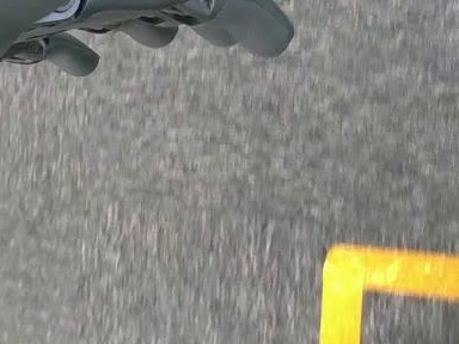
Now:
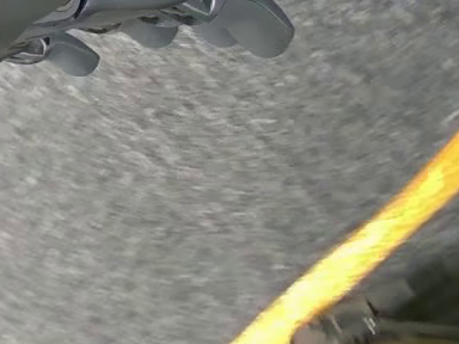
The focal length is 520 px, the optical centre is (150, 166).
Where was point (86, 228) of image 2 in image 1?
[106, 313]
